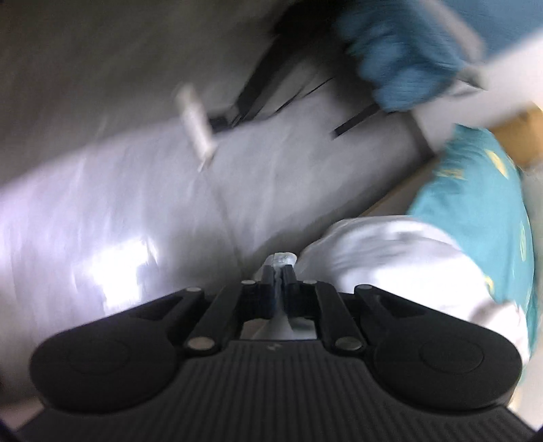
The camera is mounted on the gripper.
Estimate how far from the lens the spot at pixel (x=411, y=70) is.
0.435 metres
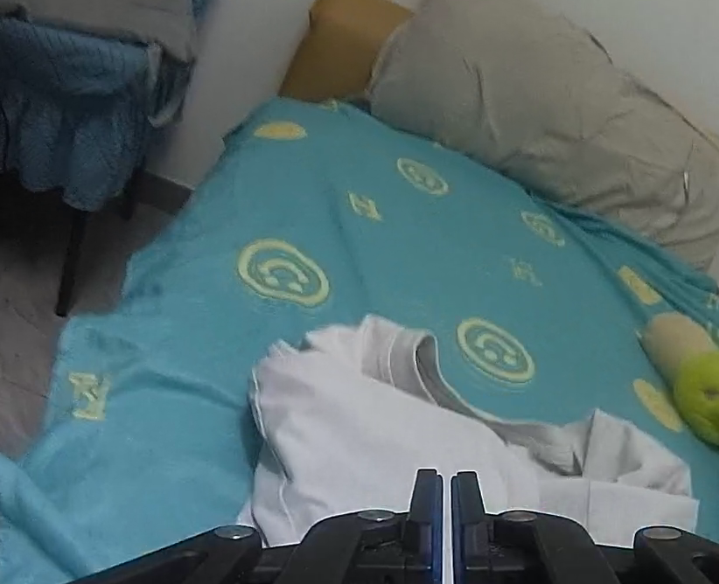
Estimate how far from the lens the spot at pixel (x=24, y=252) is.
1.008 metres
